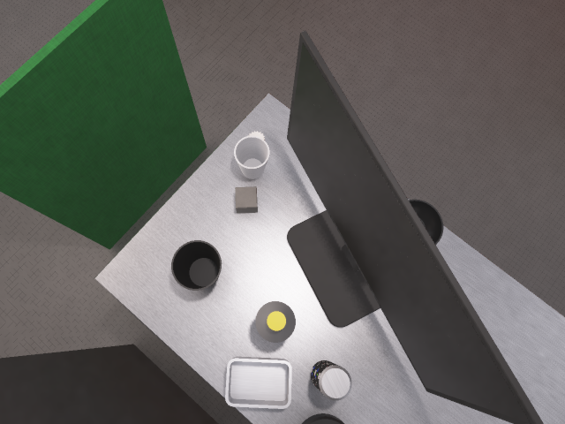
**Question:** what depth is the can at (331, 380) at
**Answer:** About 71.0 cm.

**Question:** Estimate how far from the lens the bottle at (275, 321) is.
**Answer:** About 70.0 cm.

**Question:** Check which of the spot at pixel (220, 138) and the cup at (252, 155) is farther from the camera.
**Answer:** The spot at pixel (220, 138).

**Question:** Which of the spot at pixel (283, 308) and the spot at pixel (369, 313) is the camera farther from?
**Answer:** The spot at pixel (369, 313).

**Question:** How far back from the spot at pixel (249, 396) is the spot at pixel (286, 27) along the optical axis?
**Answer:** About 116.2 cm.

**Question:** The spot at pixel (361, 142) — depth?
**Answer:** About 53.7 cm.

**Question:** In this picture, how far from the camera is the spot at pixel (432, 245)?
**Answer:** About 49.6 cm.

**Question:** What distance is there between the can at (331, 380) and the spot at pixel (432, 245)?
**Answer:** About 32.7 cm.

